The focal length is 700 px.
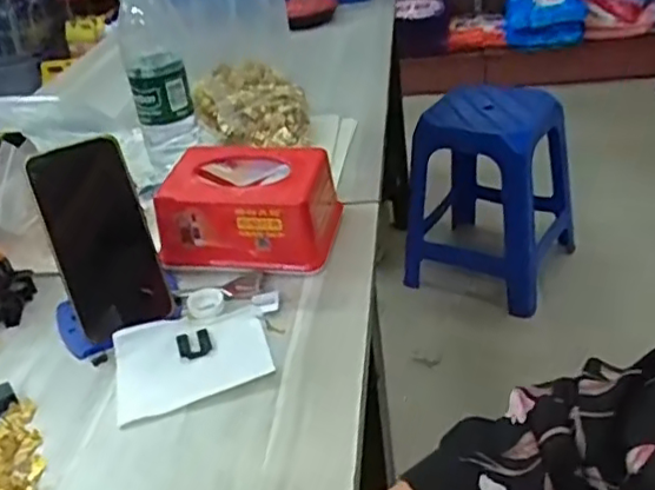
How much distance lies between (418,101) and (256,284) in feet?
6.86

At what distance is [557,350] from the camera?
147.0 centimetres

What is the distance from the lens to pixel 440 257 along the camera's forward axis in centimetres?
175.7

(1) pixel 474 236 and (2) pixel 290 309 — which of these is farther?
(1) pixel 474 236

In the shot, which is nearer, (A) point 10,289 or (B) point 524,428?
(B) point 524,428

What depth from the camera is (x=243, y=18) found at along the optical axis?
0.86 metres

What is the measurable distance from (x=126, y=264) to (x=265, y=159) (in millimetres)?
163

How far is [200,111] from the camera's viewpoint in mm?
849

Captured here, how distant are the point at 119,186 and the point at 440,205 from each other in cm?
141.7

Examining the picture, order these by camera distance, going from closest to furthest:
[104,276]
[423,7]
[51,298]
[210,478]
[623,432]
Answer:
1. [623,432]
2. [210,478]
3. [104,276]
4. [51,298]
5. [423,7]

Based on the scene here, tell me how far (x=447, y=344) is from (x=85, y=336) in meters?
1.14

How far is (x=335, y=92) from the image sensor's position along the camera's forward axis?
3.539ft

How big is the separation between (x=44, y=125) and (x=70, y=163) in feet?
1.22

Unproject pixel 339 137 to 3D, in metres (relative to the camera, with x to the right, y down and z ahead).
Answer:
(0.016, -0.140, 0.906)

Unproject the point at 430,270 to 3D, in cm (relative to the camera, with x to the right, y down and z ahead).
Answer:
(26.3, 6.5, 178.1)

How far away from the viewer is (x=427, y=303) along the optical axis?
5.566 ft

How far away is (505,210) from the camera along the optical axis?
1.90m

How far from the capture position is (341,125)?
89.9 centimetres

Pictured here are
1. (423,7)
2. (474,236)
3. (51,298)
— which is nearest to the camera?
(51,298)

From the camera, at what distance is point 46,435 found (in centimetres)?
49.7

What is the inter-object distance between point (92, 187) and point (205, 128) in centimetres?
30.4

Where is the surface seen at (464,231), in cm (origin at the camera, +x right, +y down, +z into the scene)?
(40.4, -4.0, 205.6)

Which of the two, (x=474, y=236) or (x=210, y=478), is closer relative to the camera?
(x=210, y=478)
